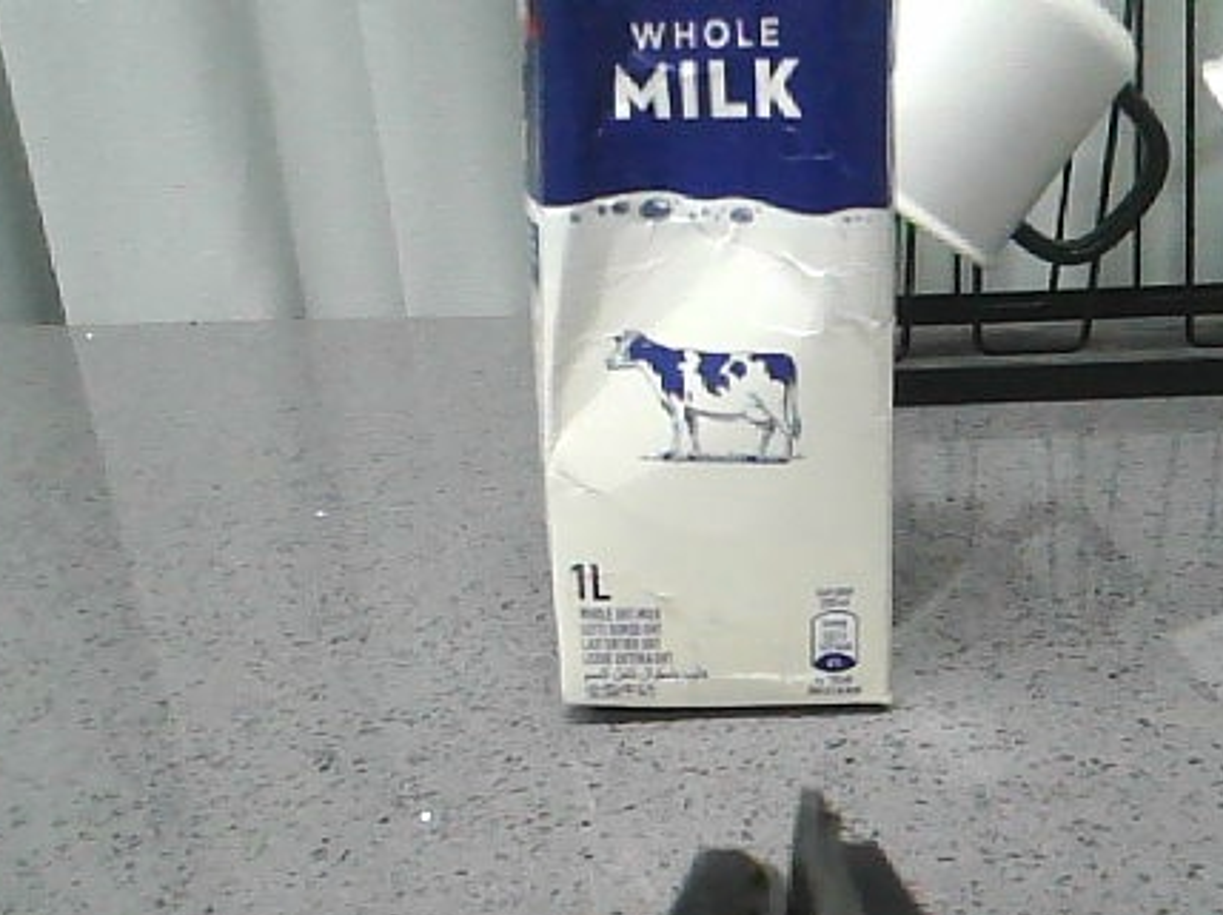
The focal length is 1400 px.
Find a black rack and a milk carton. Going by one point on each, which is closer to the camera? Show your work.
Black rack: pixel (1187, 329), depth ~ 62.3 cm
Milk carton: pixel (711, 192), depth ~ 27.2 cm
Depths: 27.2 < 62.3
Answer: milk carton
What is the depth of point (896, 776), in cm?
29.6
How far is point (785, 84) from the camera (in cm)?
26.3
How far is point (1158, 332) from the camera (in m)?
0.63
